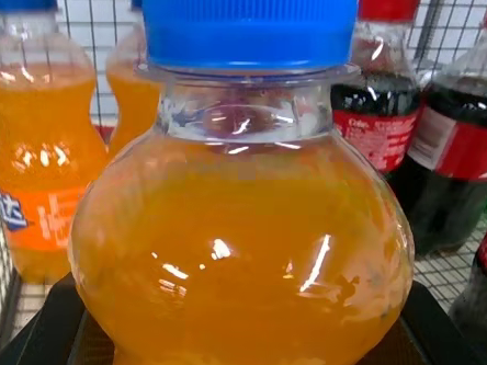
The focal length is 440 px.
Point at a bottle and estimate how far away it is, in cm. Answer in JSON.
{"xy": [240, 249], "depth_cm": 6.1}
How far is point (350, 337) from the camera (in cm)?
6.4
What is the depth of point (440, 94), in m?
0.257
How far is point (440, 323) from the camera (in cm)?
6.9
